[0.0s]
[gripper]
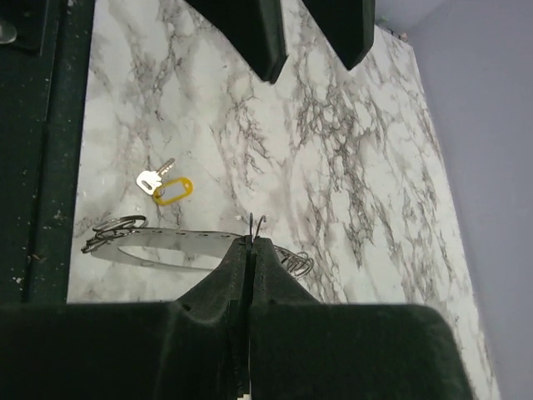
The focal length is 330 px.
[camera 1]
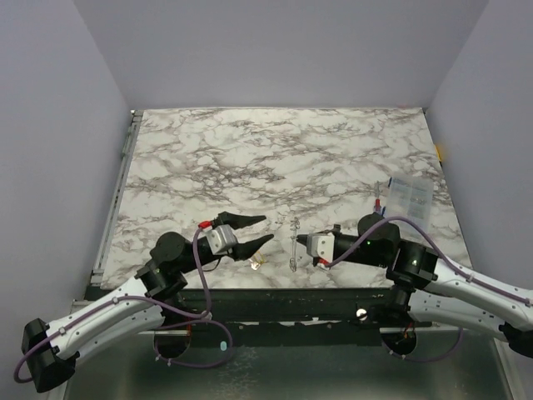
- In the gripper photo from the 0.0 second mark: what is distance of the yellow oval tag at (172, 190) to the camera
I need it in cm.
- The camera is 36.4 centimeters from the yellow oval tag at (172, 190).
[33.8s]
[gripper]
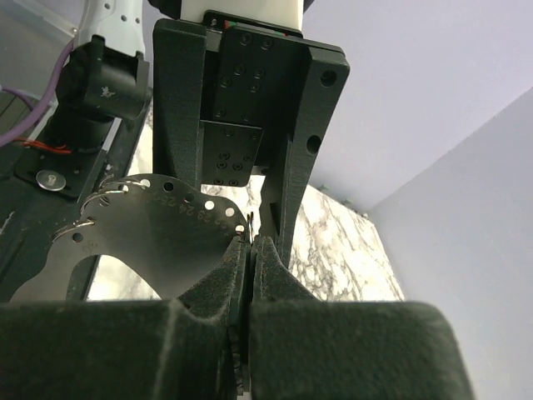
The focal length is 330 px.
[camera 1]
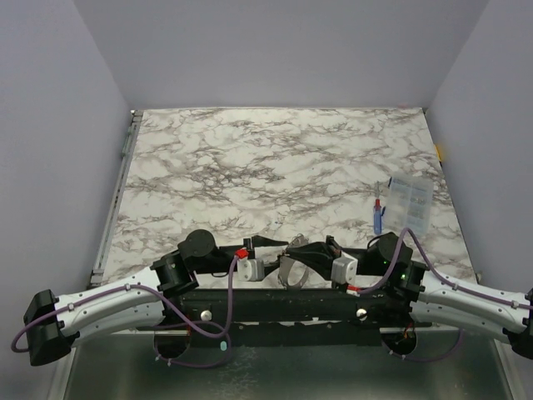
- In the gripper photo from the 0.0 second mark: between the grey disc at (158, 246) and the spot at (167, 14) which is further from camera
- The spot at (167, 14) is deeper.
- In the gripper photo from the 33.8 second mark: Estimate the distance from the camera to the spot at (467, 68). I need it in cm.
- The spot at (467, 68) sits about 72.9 centimeters away.
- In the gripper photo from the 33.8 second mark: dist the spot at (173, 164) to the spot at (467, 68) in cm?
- It's about 81.3 centimeters.
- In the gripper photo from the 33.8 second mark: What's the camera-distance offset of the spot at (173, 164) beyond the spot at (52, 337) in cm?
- Approximately 11.8 centimeters.
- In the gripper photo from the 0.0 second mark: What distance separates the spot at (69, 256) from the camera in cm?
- It's 29.8 centimeters away.
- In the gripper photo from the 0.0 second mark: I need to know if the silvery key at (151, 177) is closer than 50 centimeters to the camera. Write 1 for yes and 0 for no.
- 1
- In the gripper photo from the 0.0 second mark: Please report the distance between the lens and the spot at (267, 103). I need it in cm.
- I'd estimate 48.4 centimeters.
